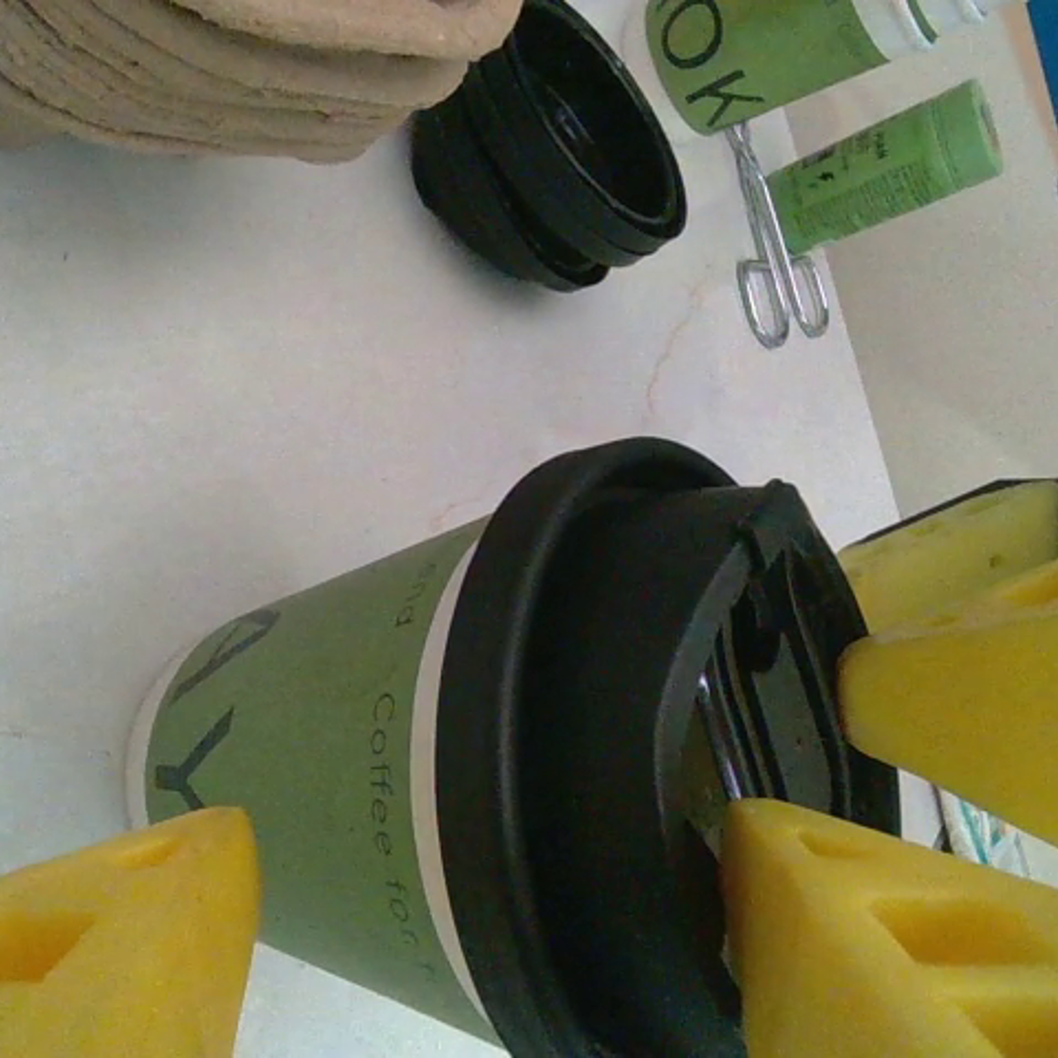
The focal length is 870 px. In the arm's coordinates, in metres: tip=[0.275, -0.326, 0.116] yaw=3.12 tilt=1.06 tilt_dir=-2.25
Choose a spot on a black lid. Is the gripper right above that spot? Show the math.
Black lid: at (591, 728)
Where the gripper would land: (483, 850)
Gap right in the image ~ 0.002 m
Gap up in the image ~ 0.012 m
Image right, in the arm's axes = (cos(yaw), sin(yaw)) = (cos(3.12), sin(3.12)) = (-1.000, 0.022)
Image up, in the arm's axes = (-sin(yaw), cos(yaw)) = (-0.022, -1.000)
Move = gap right * image right + gap up * image up = 0.002 * (-1.000, 0.022) + 0.012 * (-0.022, -1.000) = (-0.002, -0.012) m
Goal = tip + move = (0.275, -0.326) + (-0.002, -0.012) = (0.273, -0.338) m
Distance to move = sqrt((-0.002)**2 + (-0.012)**2) = 0.012 m
Lined up (within 0.02 m)? 0.012 < 0.02, so yes
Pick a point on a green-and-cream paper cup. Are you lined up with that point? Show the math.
Green-and-cream paper cup: at (333, 750)
Where the gripper would land: (483, 850)
Gap right in the image ~ -0.001 m
Gap up in the image ~ 0.012 m
Image right, in the arm's axes = (cos(yaw), sin(yaw)) = (cos(3.12), sin(3.12)) = (-1.000, 0.022)
Image up, in the arm's axes = (-sin(yaw), cos(yaw)) = (-0.022, -1.000)
Move = gap right * image right + gap up * image up = -0.001 * (-1.000, 0.022) + 0.012 * (-0.022, -1.000) = (0.001, -0.012) m
Goal = tip + move = (0.275, -0.326) + (0.001, -0.012) = (0.276, -0.338) m
Distance to move = sqrt(0.001**2 + (-0.012)**2) = 0.012 m
Lined up (within 0.02 m)? 0.012 < 0.02, so yes
